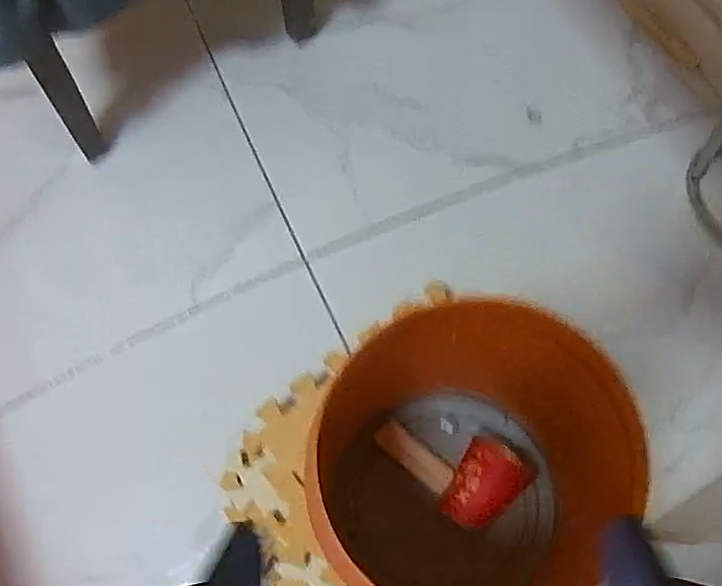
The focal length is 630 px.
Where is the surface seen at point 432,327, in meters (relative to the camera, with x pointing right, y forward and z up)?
(0.049, 0.429, -0.024)

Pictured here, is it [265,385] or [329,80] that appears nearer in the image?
[265,385]

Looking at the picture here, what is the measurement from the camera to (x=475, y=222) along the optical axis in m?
0.792

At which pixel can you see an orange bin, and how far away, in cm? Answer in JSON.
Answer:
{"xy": [597, 385], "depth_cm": 40.2}

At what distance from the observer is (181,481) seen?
674 millimetres

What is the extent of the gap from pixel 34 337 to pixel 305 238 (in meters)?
0.380

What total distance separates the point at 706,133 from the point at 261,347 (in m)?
0.753

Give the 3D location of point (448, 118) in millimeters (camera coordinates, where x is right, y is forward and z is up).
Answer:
(119, 856, 250)

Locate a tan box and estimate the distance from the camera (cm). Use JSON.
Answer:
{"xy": [411, 451], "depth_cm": 58.3}

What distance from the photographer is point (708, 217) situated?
798mm

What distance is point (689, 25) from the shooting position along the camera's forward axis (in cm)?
89.6

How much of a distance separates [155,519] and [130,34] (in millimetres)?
752

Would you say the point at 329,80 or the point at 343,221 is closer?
the point at 343,221

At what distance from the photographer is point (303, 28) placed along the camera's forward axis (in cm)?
88.7

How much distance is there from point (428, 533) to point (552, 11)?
2.793ft

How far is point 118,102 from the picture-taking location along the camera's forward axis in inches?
34.35

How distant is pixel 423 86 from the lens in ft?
2.879

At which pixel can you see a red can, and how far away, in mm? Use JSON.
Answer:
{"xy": [483, 479], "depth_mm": 541}

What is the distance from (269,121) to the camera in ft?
2.801

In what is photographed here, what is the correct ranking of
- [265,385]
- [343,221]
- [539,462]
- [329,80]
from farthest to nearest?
[329,80] → [343,221] → [265,385] → [539,462]
